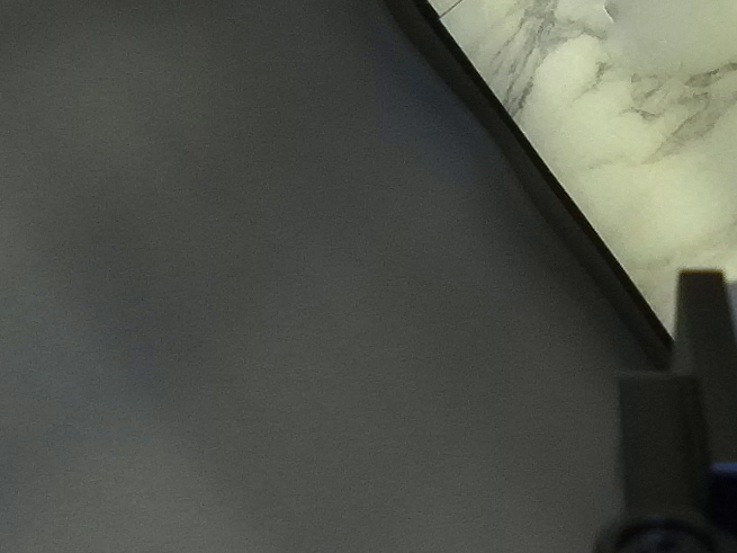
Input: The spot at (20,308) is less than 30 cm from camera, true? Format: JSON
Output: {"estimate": false}
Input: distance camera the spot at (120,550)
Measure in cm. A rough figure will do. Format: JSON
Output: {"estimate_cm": 42}
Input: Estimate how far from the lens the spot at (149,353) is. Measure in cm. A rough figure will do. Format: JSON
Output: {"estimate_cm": 47}
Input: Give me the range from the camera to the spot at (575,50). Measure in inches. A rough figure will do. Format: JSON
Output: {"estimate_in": 25}
